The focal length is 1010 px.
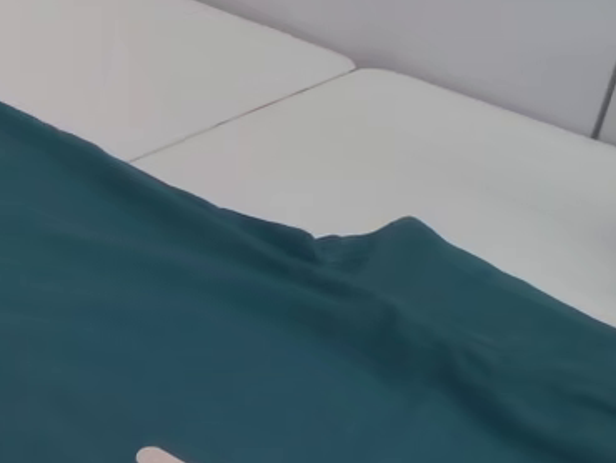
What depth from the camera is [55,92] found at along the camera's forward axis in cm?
65.1

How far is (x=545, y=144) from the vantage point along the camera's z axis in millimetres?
751

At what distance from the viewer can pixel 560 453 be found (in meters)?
0.406

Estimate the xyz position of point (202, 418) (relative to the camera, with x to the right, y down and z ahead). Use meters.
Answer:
(-0.040, 0.071, 0.383)

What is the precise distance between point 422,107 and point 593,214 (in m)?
0.177

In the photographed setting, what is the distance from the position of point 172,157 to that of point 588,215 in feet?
0.859

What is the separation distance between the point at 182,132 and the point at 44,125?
0.093 meters

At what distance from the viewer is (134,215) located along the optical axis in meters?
0.514

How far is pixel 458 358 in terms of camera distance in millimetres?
444

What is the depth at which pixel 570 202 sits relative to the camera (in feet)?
2.155

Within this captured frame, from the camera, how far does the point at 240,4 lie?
0.903 metres

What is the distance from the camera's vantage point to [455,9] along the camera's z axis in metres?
0.805

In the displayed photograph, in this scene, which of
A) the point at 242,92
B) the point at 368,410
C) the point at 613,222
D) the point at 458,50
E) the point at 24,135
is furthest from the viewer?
the point at 458,50

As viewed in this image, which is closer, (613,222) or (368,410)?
(368,410)

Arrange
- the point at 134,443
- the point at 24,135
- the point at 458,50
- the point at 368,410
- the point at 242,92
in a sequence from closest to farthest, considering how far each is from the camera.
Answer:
1. the point at 134,443
2. the point at 368,410
3. the point at 24,135
4. the point at 242,92
5. the point at 458,50

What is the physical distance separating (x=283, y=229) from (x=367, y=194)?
0.107 meters

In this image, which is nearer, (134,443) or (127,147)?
(134,443)

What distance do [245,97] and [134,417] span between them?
0.377m

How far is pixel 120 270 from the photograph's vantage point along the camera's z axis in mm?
467

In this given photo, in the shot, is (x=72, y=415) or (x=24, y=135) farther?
(x=24, y=135)

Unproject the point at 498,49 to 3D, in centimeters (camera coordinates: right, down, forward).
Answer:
(14.9, -14.3, 79.7)

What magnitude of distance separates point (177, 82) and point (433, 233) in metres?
0.251

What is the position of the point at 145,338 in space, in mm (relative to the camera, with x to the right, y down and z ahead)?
(-68, 45, 423)
